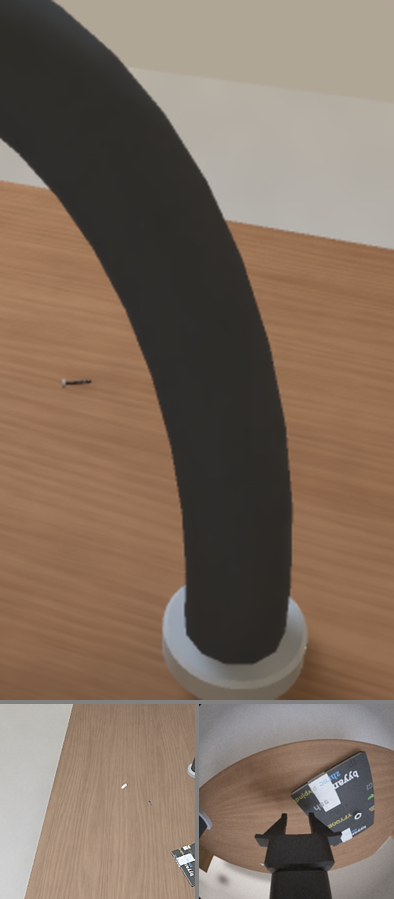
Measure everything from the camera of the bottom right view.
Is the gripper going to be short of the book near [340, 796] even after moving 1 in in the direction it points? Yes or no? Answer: no
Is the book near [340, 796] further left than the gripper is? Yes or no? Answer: no
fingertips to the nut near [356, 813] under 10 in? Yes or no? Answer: yes
